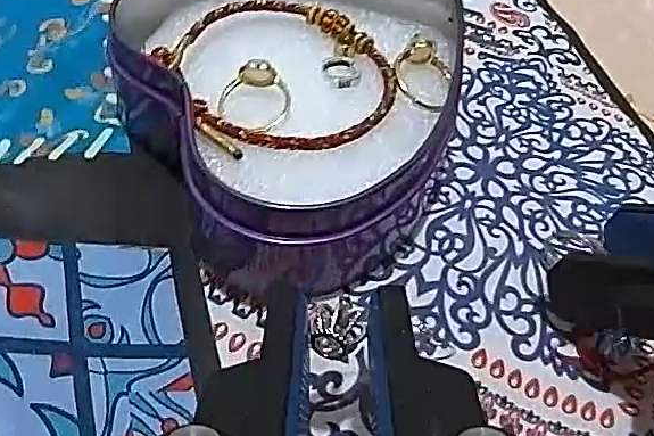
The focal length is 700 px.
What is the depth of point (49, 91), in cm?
20.0
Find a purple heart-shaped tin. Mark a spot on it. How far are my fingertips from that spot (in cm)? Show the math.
Where the fingertips would meet: at (341, 316), depth ≈ 13.1 cm
Purple heart-shaped tin: at (330, 215), depth ≈ 14.8 cm
Ahead = object depth - fingertip depth = 14.8 - 13.1 = 1.7 cm
Right of the fingertips ≈ -0.2 cm
Down from the fingertips ≈ -1.7 cm
Distance = sqrt(ahead^2 + right^2 + down^2) = sqrt(1.7^2 + (-0.2)^2 + (-1.7)^2) = 2.4 cm
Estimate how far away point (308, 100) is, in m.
0.185
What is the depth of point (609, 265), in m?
0.152
